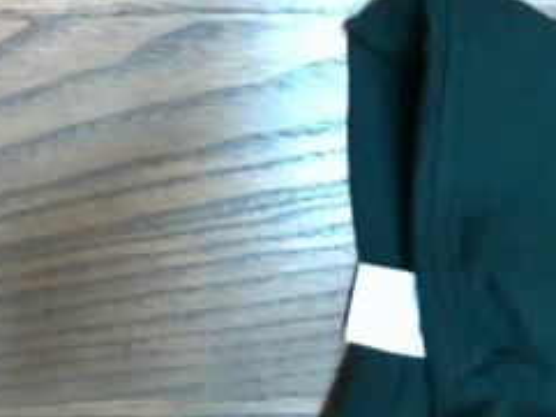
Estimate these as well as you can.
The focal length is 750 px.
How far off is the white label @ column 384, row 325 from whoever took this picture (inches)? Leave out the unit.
9.6
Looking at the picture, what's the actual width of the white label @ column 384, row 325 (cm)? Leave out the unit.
2.2
